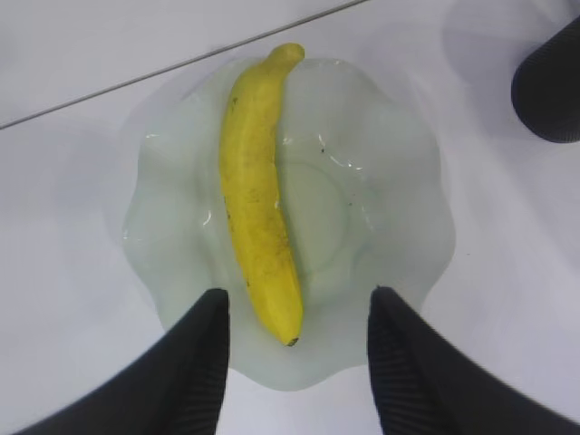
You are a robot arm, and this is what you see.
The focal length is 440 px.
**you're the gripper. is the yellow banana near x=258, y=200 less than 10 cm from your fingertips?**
no

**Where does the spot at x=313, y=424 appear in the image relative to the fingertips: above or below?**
below

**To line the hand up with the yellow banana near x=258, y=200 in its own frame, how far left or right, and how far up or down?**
left by 2.5 cm, then down by 3.7 cm

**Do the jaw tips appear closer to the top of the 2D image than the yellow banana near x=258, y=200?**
no

